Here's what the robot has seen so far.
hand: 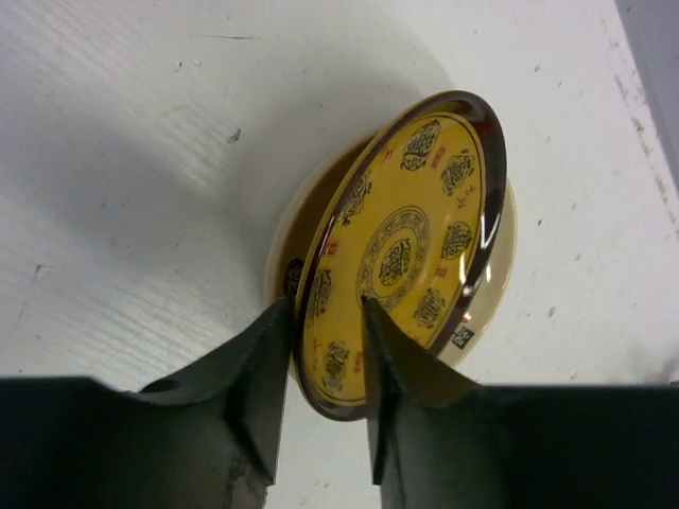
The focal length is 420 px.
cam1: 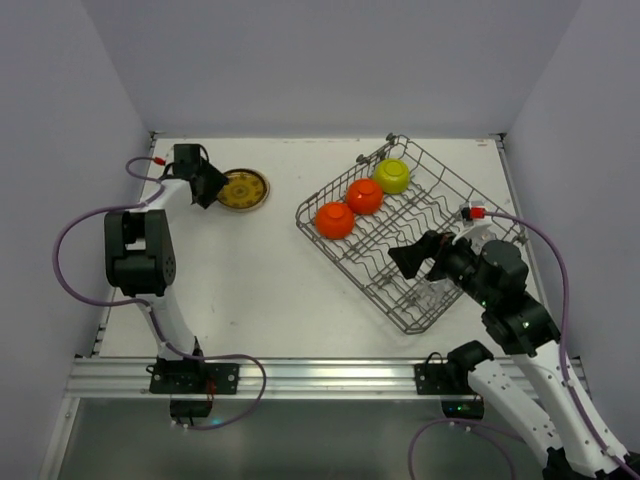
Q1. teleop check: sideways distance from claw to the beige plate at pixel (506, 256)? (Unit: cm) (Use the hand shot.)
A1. Roughly 10.1 cm right.

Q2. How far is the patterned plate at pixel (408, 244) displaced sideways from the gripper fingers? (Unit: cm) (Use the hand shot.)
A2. Just about 4.0 cm right.

